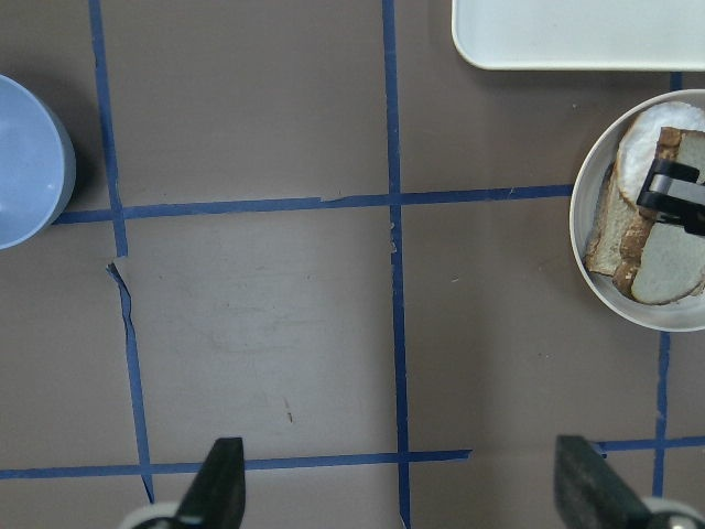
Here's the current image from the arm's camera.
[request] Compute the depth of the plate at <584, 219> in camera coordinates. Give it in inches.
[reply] 17.1in.
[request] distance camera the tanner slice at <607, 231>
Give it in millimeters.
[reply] 422mm.
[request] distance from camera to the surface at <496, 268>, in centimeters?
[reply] 45.1cm.
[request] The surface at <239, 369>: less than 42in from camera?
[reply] Yes.
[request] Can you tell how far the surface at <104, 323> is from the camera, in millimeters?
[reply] 456mm.
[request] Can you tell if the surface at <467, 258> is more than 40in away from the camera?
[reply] No.
